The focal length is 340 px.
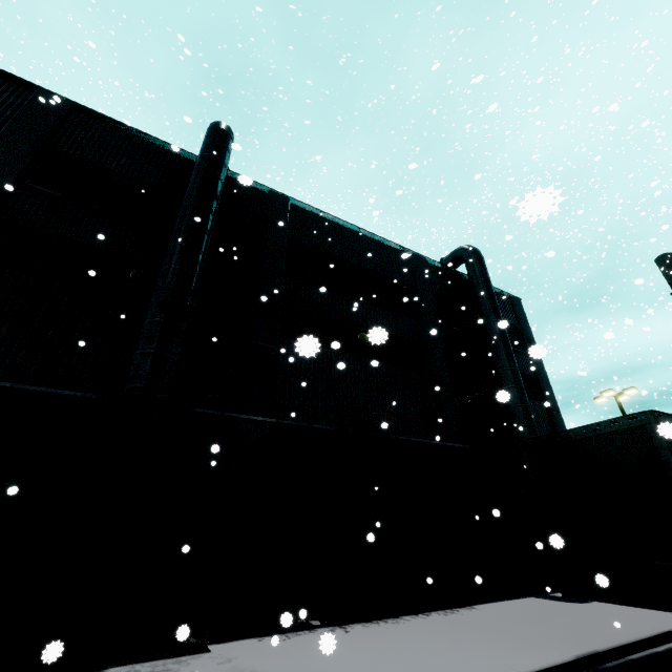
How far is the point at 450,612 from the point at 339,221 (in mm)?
15177

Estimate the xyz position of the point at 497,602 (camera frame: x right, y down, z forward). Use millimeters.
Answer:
(5205, 8596, 10852)

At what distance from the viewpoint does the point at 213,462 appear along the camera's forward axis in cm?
719

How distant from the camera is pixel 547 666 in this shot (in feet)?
18.6

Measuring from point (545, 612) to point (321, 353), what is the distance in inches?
393

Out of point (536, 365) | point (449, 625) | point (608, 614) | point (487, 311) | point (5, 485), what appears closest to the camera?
point (5, 485)

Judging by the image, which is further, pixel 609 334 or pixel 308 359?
pixel 308 359

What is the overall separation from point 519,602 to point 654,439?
28.2 feet

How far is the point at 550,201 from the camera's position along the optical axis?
102 cm

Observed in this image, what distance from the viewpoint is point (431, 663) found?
5914 millimetres

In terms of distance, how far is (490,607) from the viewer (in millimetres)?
10141

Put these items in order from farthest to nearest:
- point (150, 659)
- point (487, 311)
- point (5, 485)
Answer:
point (487, 311), point (5, 485), point (150, 659)

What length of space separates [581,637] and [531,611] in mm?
2797

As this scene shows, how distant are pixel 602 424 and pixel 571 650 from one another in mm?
4261

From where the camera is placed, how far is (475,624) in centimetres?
833

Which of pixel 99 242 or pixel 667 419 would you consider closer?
pixel 667 419

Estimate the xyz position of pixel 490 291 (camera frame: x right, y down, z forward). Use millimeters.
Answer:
(7692, -2216, 16688)

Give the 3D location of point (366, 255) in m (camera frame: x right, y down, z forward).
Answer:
(1.49, -3.87, 16.17)

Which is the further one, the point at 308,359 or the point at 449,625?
the point at 308,359

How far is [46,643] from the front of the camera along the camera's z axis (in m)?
6.17

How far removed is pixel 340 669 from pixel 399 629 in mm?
2982

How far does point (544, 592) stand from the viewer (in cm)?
1228

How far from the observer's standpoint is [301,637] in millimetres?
7430
